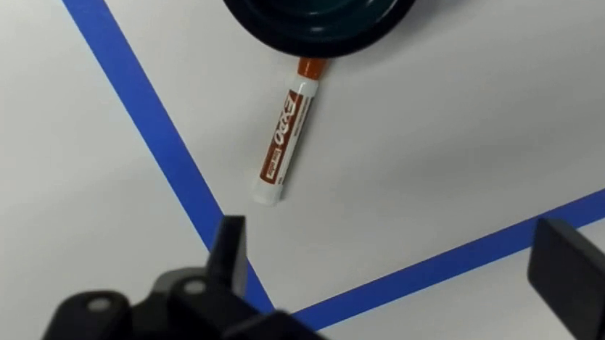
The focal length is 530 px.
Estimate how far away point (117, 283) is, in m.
0.407
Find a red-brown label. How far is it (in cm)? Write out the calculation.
Location: (294, 98)
Edges: (266, 181), (296, 94)
Apparent size = √((296 − 266)² + (181 − 94)²) = 92 px
Physical size ≈ 6.5 cm
Depth = focal length × physical size ÷ apparent size = 530 × 6.5 ÷ 92 = 37.4 cm
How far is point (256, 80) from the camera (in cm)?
34.9
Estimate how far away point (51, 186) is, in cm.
37.4
